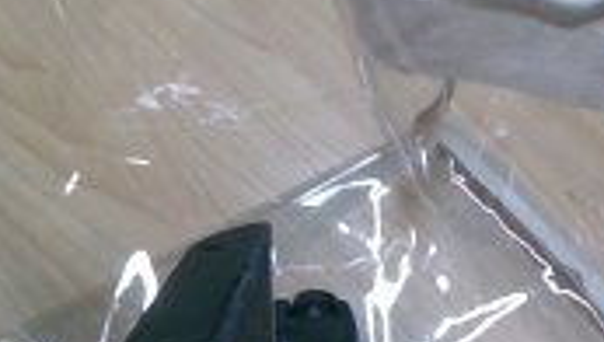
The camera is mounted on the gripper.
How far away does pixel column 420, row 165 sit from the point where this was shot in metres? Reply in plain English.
Estimated at 0.347 m.
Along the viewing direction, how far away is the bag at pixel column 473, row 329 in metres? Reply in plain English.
0.301 m.
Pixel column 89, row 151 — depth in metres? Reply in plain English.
Around 0.353 m.
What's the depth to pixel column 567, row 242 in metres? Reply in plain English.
It's 0.323 m away.
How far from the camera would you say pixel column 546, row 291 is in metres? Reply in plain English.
Roughly 0.311 m.
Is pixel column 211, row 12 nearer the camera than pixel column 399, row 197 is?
nope
